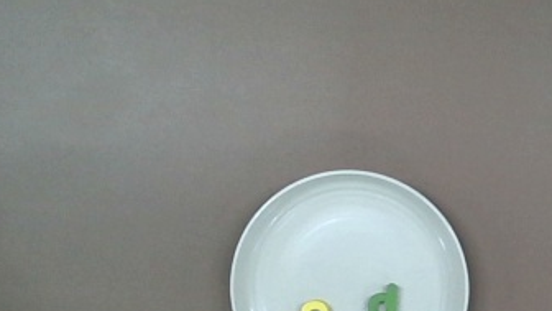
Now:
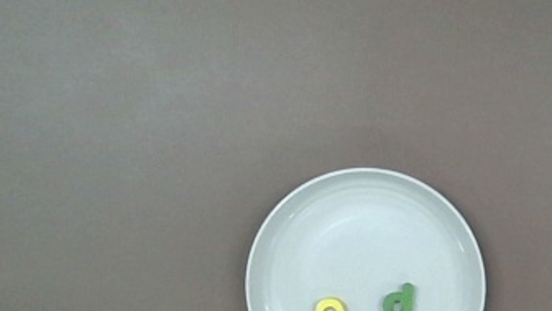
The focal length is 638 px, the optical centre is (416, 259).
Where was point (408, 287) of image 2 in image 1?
[392, 287]
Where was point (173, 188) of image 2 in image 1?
[156, 195]
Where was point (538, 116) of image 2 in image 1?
[517, 114]
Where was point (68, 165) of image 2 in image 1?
[52, 174]
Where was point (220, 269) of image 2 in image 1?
[206, 274]
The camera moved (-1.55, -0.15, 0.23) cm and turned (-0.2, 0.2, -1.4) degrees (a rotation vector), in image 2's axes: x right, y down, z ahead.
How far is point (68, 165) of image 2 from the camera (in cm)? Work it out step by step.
Same point in image 1: (52, 174)
Lens distortion: small
With the camera's turn undone = (52, 174) rotated by (0.2, -0.2, 1.4) degrees = (51, 163)
Parallax in x = 51 - 68 = -17 px
Pixels from centre = 51 - 416 = -365 px
Depth = (focal length · move right - pixels from centre · move ahead) / parallax = (638 · (-1.55) - (-365) · 0.23) / (-17) = (-988.9 - (-83.95)) / (-17) = -904.95 / (-17) = 53.2 cm
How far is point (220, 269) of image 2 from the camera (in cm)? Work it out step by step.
Same point in image 1: (206, 274)
Lens distortion: small
With the camera's turn undone = (206, 274) rotated by (0.2, -0.2, 1.4) degrees = (203, 267)
Parallax in x = 203 - 220 = -17 px
Pixels from centre = 203 - 416 = -213 px
Depth = (focal length · move right - pixels from centre · move ahead) / parallax = (638 · (-1.55) - (-213) · 0.23) / (-17) = (-988.9 - (-48.99)) / (-17) = -939.91 / (-17) = 55.3 cm
